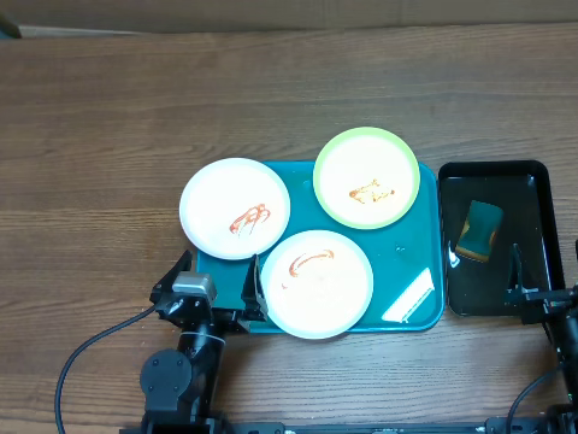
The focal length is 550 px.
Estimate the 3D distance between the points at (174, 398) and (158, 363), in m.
0.04
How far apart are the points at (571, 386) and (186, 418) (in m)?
0.45
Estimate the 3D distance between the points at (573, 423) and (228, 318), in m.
0.43
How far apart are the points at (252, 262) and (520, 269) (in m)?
0.35
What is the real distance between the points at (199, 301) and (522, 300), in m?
0.41
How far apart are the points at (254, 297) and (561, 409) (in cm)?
41.4
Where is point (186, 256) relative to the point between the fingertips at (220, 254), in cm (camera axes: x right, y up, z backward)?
-4.8, -0.2, 0.1
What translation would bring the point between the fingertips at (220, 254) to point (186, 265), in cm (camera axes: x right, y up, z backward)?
-5.0, -1.5, -0.4
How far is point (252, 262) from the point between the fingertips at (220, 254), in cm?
5.4
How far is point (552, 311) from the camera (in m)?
0.67
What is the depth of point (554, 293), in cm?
68.3
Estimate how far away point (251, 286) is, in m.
0.71
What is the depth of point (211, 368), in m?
0.68
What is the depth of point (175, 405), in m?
0.58
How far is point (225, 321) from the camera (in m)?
0.69
